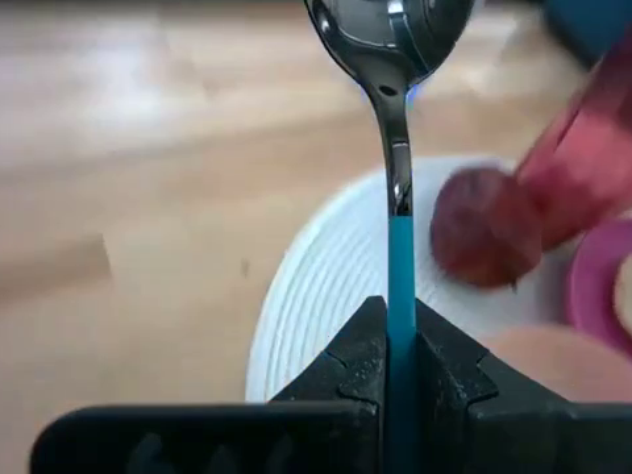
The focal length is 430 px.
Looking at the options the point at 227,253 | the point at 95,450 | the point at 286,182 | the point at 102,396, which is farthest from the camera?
the point at 286,182

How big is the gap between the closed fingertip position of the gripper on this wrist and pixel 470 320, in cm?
17.5

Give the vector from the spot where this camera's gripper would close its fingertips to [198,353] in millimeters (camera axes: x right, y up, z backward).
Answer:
(-78, -38, -108)

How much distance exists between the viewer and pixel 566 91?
43.3cm

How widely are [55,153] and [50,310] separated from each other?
0.307 feet

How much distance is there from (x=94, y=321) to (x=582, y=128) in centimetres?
27.0

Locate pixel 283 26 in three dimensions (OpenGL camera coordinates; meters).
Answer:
(-0.026, 0.175, -0.360)

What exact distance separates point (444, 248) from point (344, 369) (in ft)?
0.64

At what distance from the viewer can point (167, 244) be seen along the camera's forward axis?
0.24m

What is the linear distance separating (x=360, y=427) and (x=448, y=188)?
0.23 m

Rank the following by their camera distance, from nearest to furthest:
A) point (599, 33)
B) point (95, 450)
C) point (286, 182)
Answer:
point (95, 450) → point (286, 182) → point (599, 33)

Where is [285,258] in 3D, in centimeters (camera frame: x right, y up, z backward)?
(-1.8, -1.3, -25.3)

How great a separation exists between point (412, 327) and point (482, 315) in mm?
203

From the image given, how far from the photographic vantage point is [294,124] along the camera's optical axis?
0.31 meters

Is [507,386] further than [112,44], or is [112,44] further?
[112,44]

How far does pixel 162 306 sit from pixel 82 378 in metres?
0.05

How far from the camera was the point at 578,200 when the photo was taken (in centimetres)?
23.8

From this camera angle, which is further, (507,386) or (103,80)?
(103,80)

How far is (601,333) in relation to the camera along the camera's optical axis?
0.856 feet

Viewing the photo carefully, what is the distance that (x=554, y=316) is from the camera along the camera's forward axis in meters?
0.28

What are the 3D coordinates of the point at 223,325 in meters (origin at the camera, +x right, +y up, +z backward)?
(-0.048, -0.046, -0.226)

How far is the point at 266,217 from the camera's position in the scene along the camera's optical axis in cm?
26.5

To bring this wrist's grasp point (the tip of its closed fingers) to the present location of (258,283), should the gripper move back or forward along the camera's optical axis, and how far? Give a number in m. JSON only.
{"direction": "forward", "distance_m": 0.134}

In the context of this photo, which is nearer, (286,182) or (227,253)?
(227,253)

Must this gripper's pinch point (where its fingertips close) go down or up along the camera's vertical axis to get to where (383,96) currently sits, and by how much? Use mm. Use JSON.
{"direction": "up", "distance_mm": 54}

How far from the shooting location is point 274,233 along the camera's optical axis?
261 mm

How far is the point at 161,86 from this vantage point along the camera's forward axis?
0.969 ft
